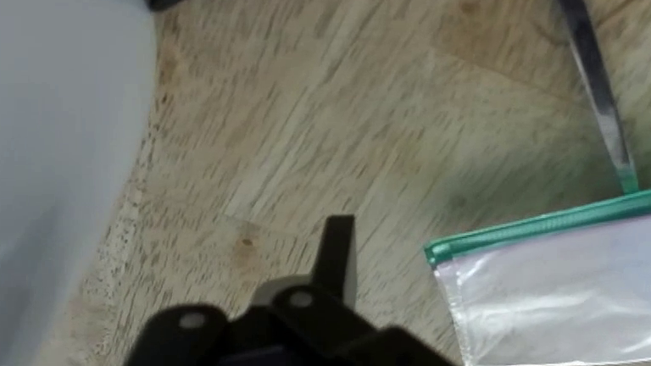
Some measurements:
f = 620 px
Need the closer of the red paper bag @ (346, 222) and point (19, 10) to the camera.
No red paper bag visible.
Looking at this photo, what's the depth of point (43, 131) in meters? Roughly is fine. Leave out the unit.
0.10
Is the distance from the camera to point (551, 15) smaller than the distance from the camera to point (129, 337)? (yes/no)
Yes.
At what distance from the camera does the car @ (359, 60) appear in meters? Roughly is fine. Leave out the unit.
No car visible.
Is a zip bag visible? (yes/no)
Yes.
